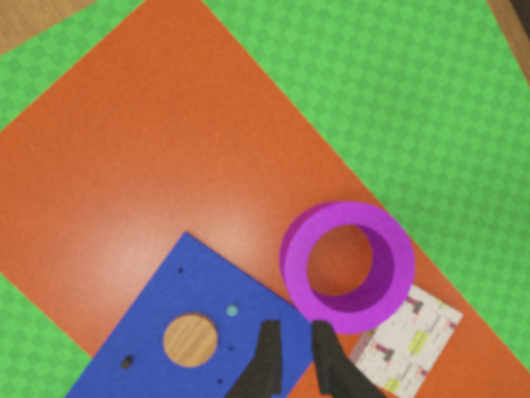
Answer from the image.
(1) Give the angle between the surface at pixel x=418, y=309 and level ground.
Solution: 0°
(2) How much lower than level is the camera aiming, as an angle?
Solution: 86°
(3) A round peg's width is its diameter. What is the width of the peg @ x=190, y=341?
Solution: 2 in
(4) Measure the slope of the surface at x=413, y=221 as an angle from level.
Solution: 0°
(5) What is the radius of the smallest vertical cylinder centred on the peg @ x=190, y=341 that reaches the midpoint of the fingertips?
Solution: 4 in
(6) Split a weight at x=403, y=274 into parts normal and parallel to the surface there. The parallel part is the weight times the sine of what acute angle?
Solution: 0°
